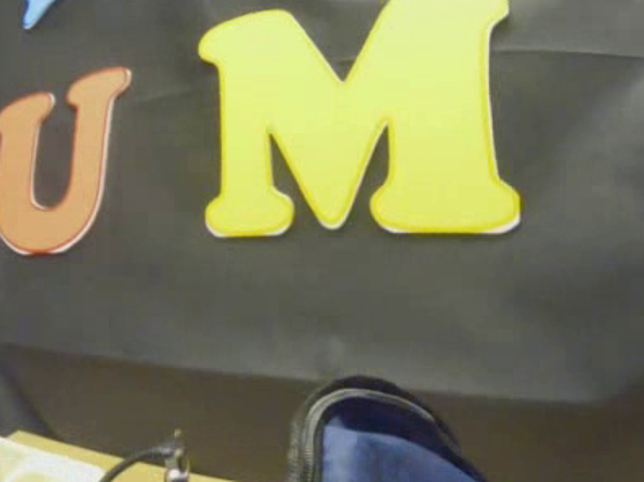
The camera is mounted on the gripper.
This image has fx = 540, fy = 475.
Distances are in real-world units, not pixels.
straight-line distance pixel [442, 137] to pixel [344, 95]: 12.0 cm.
camera depth of pixel [152, 430]: 68.5 cm.
sensor-to-pixel [80, 363] distance: 72.9 cm.
measured depth of pixel [442, 137]: 52.1 cm.
Distance (pixel [196, 347], pixel [152, 430]): 17.7 cm.
